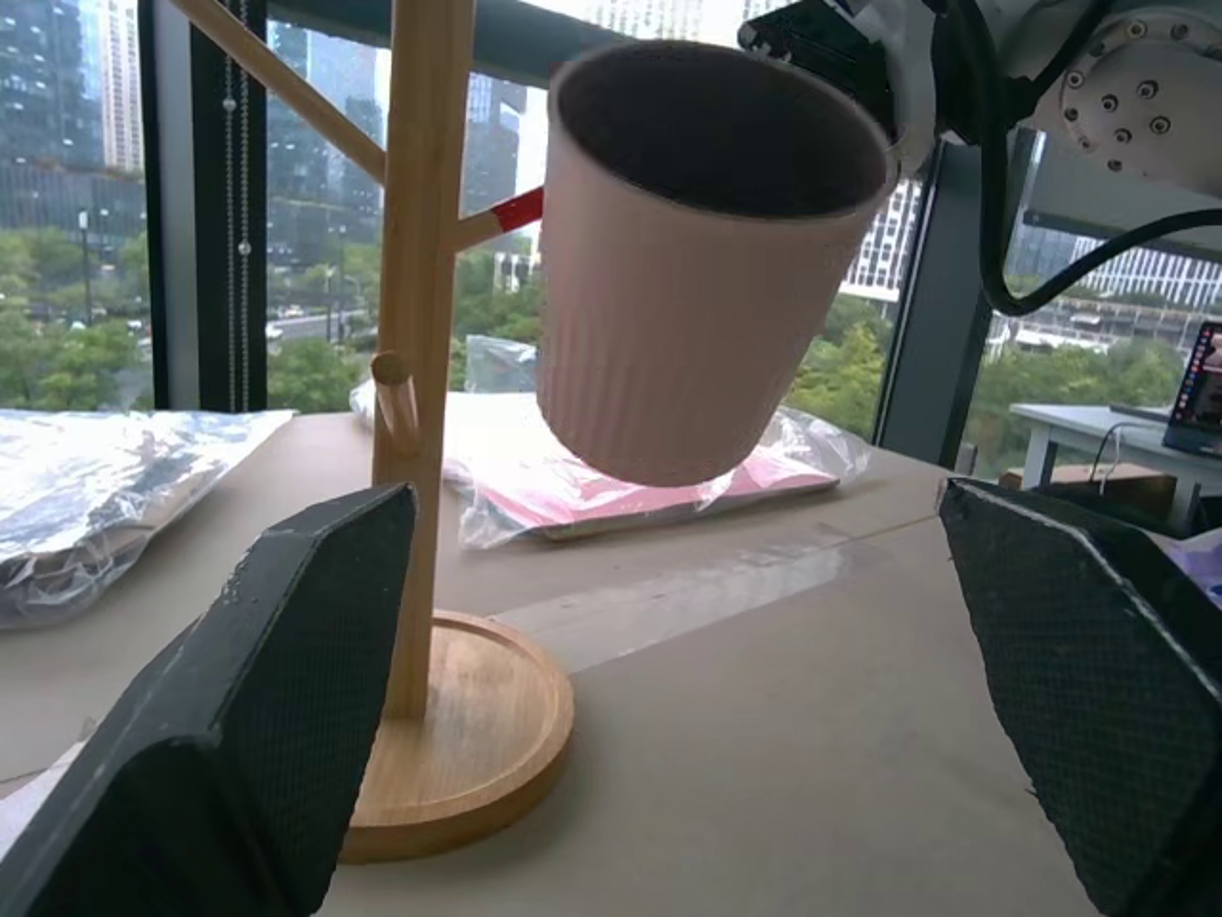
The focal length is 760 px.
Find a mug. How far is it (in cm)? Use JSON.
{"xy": [699, 270], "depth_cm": 16.7}
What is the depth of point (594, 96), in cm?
18.7
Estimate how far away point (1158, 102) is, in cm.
24.7
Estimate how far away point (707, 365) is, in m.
0.188
